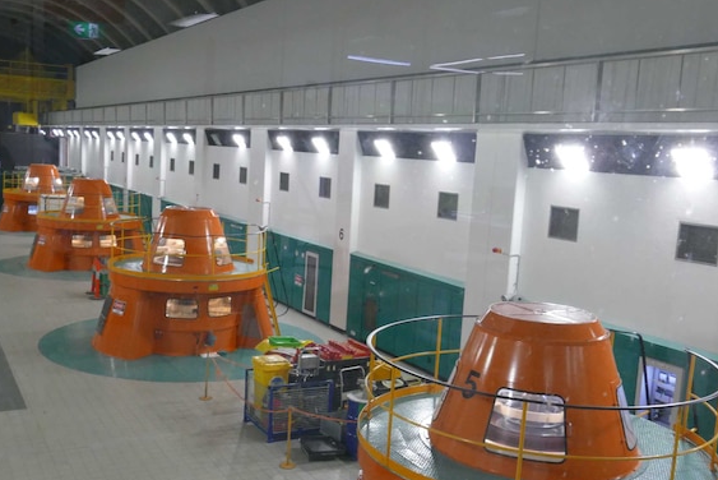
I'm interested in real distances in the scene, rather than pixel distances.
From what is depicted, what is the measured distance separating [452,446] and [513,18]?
795 centimetres

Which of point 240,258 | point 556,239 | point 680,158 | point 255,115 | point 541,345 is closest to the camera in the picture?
point 541,345

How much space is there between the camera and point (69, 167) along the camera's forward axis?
147ft

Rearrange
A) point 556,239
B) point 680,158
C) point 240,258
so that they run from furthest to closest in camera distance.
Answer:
1. point 240,258
2. point 556,239
3. point 680,158

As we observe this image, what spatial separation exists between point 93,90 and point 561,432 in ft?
129

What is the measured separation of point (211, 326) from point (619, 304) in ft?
22.9

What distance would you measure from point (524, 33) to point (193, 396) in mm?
7334

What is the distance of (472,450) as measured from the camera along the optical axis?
20.2 ft

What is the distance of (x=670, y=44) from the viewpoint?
984 cm

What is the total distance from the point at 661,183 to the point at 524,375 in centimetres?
488

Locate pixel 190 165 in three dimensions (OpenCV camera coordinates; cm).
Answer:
(-553, -244, 2632)

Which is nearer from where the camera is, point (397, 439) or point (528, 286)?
point (397, 439)

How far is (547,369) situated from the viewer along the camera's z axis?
20.1 feet

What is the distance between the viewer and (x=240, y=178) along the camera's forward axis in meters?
22.5

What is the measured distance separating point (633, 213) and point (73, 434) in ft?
25.4

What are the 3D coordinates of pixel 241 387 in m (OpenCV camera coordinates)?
(-1.84, 2.31, 12.45)

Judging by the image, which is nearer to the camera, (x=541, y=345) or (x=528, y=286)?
(x=541, y=345)

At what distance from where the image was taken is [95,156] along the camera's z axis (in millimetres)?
40344

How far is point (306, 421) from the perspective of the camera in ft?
34.1

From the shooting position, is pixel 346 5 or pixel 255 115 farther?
pixel 255 115

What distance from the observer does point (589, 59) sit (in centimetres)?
996

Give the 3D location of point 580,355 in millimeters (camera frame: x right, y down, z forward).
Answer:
(1707, 891, 6191)

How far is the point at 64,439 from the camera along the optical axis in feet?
32.7
